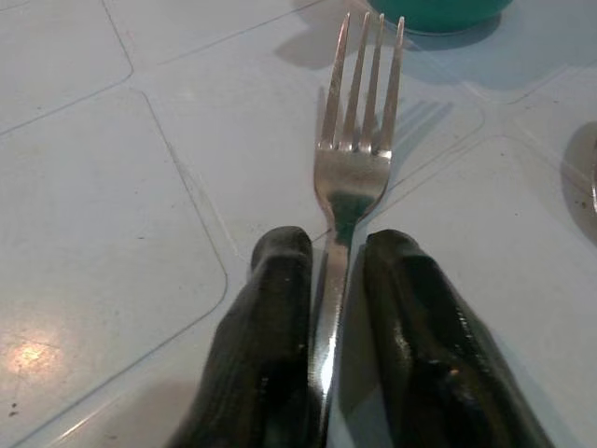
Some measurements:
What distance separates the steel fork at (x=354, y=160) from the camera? 12.5 cm
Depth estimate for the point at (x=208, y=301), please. 10.1 cm
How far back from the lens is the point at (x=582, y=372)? 8.8 cm
